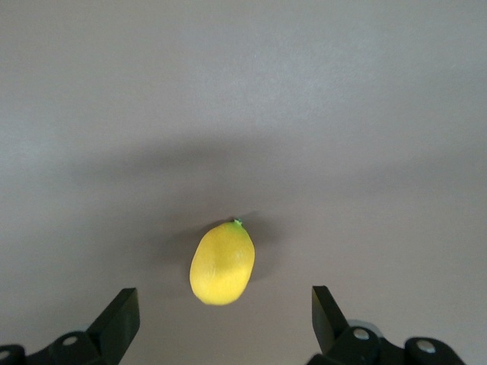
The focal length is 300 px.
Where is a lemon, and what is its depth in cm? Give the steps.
Location: (222, 265)
Edge pixels: (209, 304), (237, 219)
Span in the image = sqrt((237 - 209)^2 + (304 - 219)^2) = 89 px
Real span ≈ 9.3 cm
Distance = focal length * real span / span in the image = 300 * 9.3 / 89 = 31.3 cm
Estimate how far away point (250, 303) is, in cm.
35.3
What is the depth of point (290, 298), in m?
0.353
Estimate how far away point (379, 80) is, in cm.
29.9
